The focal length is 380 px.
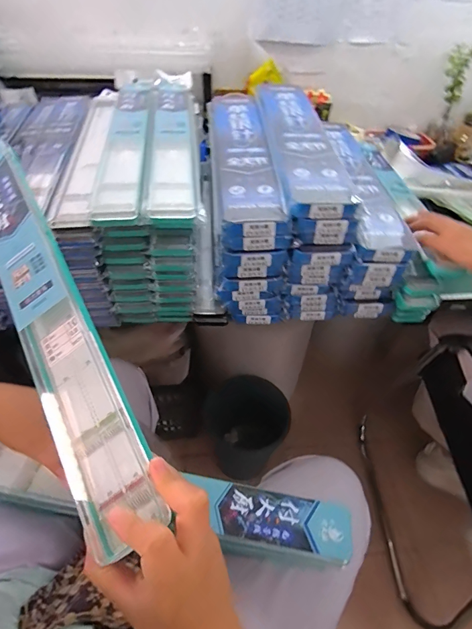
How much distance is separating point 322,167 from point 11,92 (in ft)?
2.356

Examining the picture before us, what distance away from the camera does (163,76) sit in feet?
2.471

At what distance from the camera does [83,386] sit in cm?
30.9

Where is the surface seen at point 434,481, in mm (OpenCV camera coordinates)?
(526, 441, 1013)

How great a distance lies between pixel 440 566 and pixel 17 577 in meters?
1.012

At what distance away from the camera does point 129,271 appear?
53.9 centimetres

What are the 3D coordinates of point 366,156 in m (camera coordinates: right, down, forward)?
(0.262, -0.317, 0.769)

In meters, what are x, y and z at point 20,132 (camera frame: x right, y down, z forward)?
(-0.400, -0.338, 0.711)

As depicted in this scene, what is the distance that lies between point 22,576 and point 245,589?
0.228 meters

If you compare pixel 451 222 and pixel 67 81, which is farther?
pixel 67 81

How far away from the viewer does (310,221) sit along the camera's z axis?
489mm

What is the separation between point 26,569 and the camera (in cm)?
38.4

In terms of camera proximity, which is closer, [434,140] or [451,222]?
[451,222]

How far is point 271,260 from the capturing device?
518 mm

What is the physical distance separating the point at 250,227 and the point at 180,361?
2.149 feet

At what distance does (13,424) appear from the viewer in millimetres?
337

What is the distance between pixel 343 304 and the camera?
0.614 metres

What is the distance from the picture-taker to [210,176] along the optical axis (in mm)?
565

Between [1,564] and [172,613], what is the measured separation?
0.261 metres

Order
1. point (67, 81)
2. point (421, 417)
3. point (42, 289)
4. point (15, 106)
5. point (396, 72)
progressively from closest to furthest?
point (42, 289) < point (15, 106) < point (67, 81) < point (396, 72) < point (421, 417)

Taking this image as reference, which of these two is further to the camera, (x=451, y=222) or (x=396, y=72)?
(x=396, y=72)

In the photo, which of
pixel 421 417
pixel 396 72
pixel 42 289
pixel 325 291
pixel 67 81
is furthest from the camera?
pixel 421 417

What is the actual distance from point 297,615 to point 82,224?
51.3cm
